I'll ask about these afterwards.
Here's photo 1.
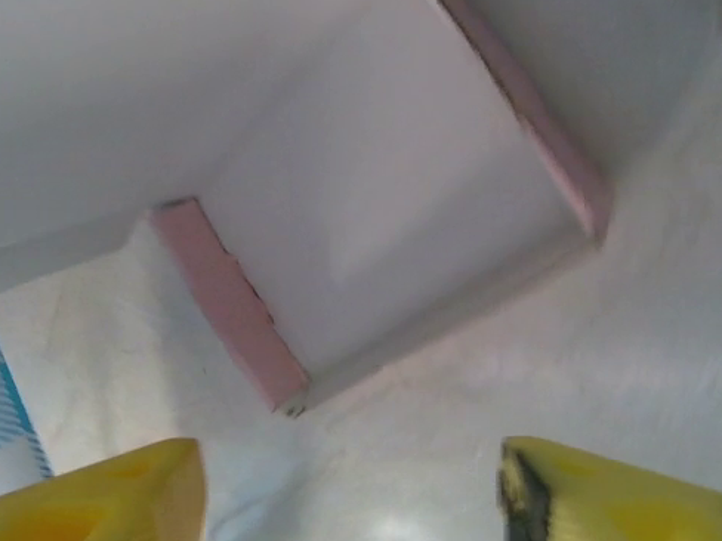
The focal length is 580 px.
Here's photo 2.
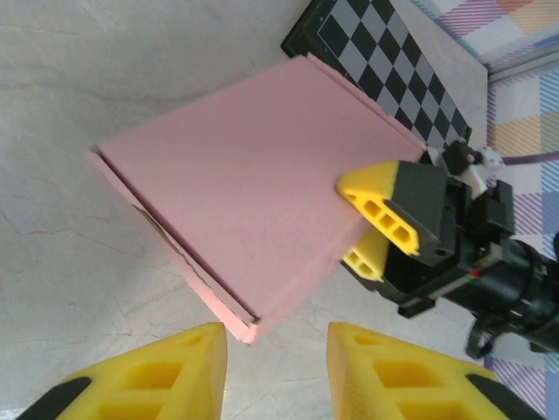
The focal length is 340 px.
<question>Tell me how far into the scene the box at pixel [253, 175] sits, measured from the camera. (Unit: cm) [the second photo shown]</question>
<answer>approximately 20.6 centimetres</answer>
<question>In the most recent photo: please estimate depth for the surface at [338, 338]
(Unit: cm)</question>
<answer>approximately 7.9 centimetres</answer>
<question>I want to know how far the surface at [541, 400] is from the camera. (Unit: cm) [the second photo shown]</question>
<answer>approximately 64.6 centimetres</answer>
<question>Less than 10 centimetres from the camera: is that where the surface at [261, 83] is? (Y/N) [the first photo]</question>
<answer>N</answer>
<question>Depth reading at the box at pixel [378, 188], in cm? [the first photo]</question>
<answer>approximately 27.0 centimetres</answer>
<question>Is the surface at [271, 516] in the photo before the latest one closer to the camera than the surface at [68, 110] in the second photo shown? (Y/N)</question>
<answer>N</answer>
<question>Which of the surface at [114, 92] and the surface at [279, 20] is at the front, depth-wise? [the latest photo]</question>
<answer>the surface at [114, 92]</answer>
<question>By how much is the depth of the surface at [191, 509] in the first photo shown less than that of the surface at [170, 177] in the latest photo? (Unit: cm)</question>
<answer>10.2 centimetres</answer>
